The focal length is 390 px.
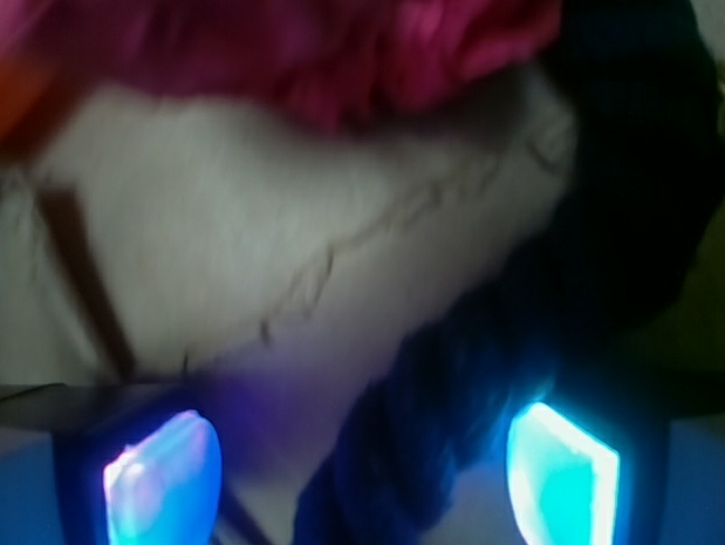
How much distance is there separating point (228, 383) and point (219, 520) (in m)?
0.029

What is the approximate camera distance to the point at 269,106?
0.062 m

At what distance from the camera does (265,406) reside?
68mm

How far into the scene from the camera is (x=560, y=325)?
0.060 m

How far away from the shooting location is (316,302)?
6.5 cm

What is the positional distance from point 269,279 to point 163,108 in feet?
0.114

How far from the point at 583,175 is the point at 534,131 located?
0.033ft

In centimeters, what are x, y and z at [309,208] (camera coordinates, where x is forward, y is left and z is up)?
(6.3, 0.9, 1.1)

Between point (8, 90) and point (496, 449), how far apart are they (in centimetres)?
10.5

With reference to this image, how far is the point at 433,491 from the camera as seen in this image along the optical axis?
0.066 metres

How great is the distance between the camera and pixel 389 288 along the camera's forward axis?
0.064 meters

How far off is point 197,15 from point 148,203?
1.28 inches

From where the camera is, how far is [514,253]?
62 millimetres

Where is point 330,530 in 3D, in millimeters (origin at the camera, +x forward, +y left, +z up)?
(67, 6, -46)

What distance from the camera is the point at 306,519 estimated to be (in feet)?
0.224

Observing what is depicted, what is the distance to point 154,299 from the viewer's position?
67 mm

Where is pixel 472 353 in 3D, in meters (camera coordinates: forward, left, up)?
(0.063, -0.018, -0.013)

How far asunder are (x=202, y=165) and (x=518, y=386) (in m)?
0.063
